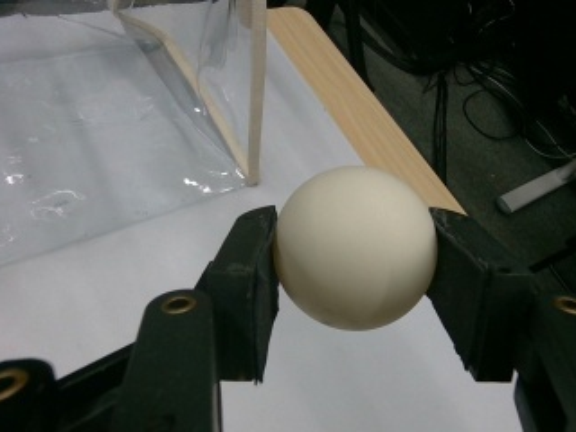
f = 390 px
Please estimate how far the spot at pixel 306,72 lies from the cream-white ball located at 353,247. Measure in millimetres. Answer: 452 millimetres
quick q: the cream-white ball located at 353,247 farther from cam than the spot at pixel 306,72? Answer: nope
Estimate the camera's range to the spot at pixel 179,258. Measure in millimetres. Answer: 325 millimetres
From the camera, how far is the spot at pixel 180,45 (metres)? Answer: 0.44 metres
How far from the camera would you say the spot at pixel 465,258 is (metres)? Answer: 0.08 metres
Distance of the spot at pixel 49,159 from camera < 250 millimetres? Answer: nope
